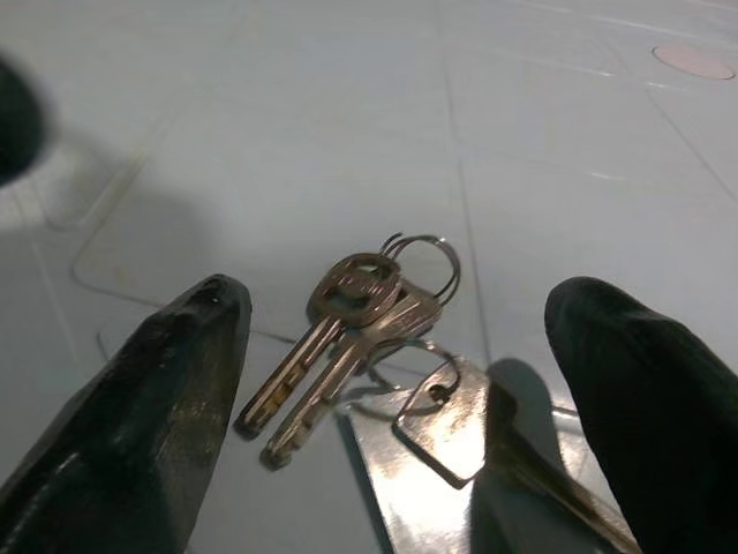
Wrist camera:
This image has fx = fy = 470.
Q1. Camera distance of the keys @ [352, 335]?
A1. Estimated at 11 centimeters.

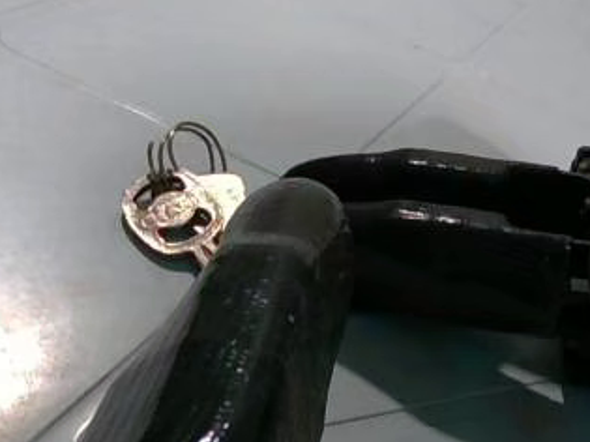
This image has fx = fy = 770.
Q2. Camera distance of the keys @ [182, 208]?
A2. Estimated at 19 centimeters.

